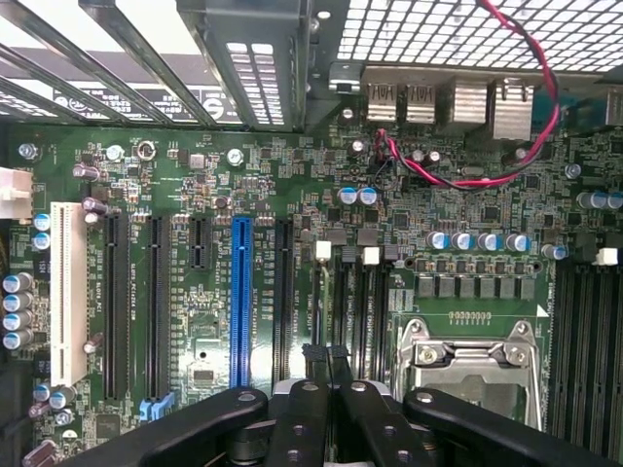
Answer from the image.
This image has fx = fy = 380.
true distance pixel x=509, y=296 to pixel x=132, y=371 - 192 mm
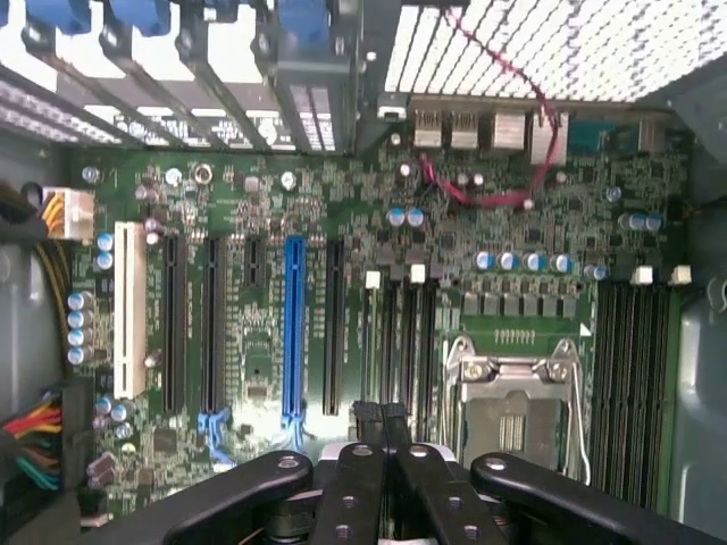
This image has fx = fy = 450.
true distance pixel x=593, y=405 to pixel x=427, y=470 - 181 mm
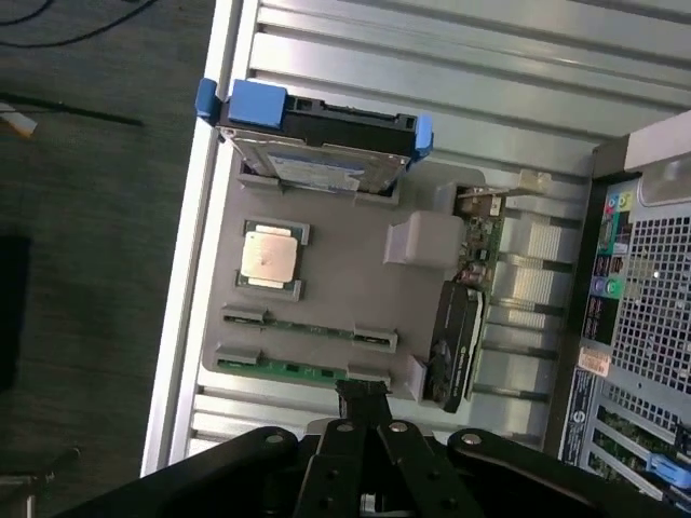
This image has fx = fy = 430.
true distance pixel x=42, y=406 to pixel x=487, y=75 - 1425 mm
